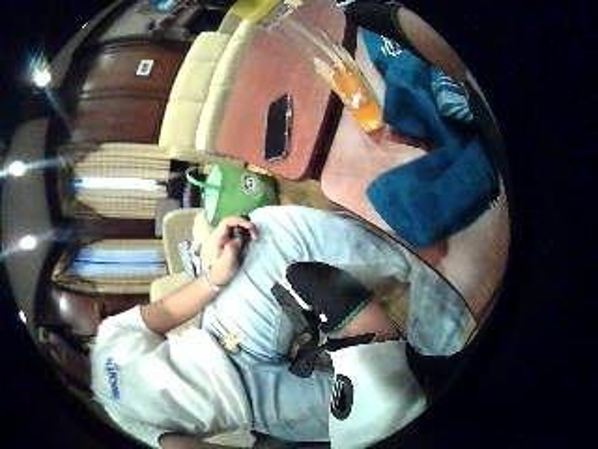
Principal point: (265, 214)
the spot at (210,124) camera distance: 36 in
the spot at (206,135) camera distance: 38 in
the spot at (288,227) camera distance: 11 in
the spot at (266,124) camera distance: 12 in
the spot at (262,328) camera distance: 11 in
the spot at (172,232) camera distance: 36 in
